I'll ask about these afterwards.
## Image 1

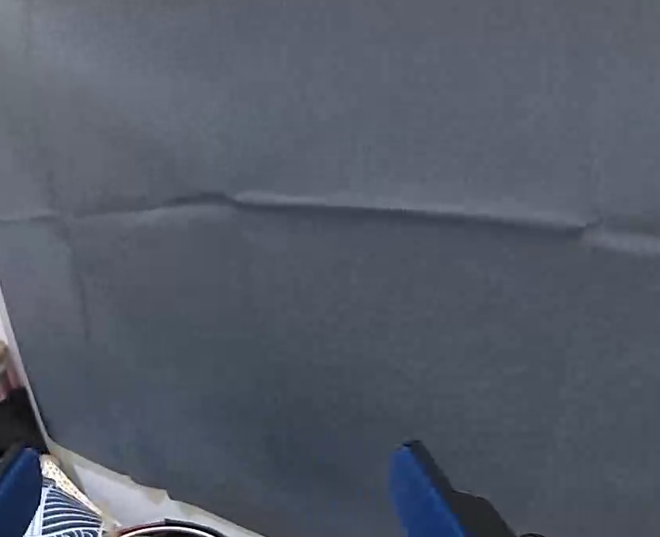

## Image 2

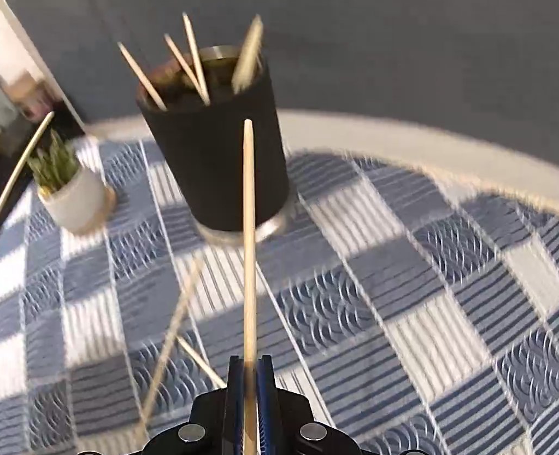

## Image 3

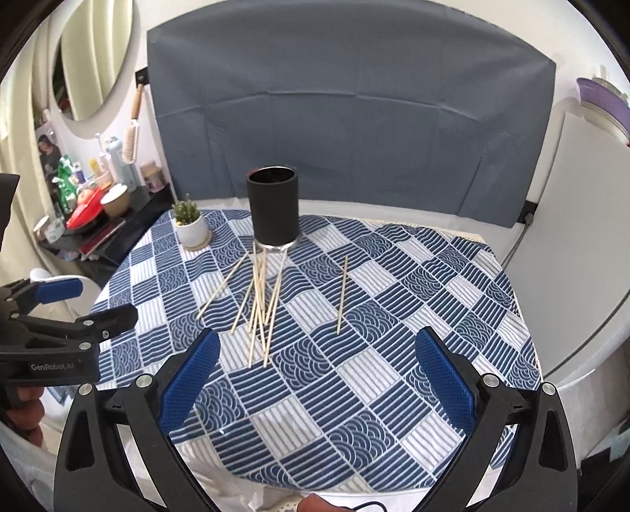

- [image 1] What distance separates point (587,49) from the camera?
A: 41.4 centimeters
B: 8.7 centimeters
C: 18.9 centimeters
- C
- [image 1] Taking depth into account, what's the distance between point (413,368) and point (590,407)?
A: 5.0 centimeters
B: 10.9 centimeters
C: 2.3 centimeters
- B
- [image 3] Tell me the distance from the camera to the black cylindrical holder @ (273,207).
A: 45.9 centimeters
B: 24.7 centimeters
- A
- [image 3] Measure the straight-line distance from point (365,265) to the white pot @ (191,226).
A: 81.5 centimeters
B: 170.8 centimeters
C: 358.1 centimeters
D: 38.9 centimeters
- D
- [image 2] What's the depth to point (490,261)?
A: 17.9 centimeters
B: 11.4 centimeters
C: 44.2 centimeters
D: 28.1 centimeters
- D
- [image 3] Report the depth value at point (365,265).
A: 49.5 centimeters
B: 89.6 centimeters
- A
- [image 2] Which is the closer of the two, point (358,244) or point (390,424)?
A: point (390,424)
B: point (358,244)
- A
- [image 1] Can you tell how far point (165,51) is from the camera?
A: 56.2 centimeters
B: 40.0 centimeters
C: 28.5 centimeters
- C
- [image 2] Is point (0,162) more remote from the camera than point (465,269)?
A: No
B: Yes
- B
